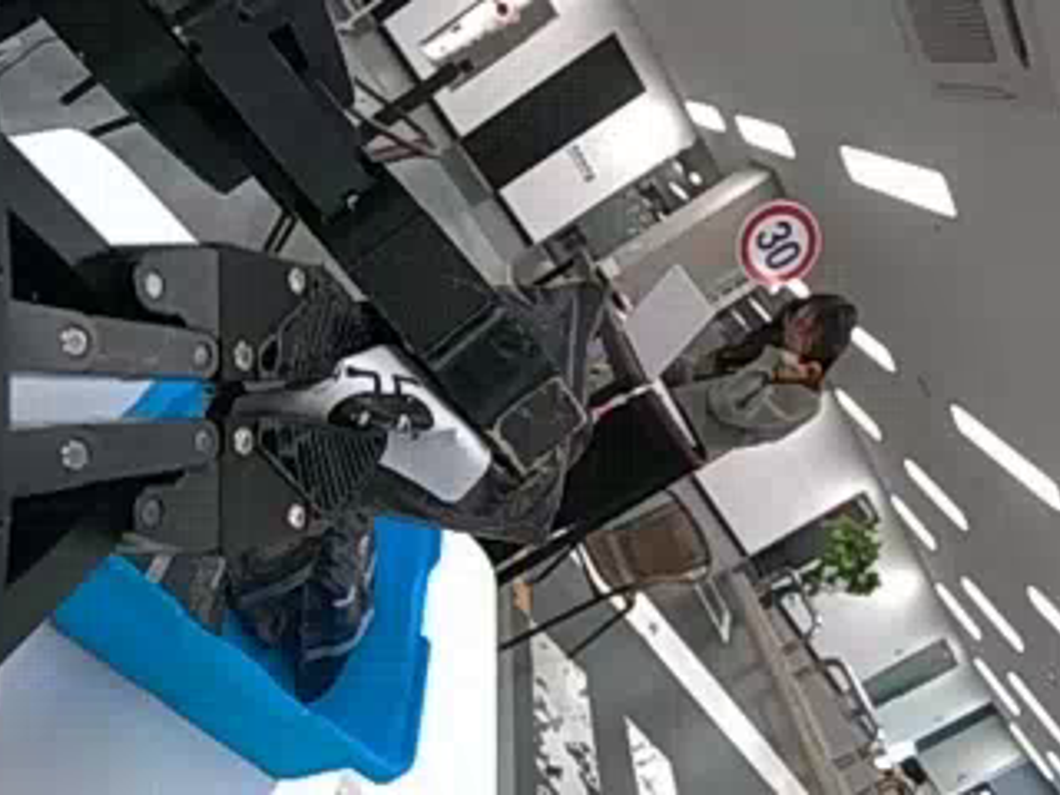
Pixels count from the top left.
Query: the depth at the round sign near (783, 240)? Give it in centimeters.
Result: Its depth is about 366 cm.
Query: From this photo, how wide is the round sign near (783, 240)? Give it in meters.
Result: About 0.40 m, judging by the image.
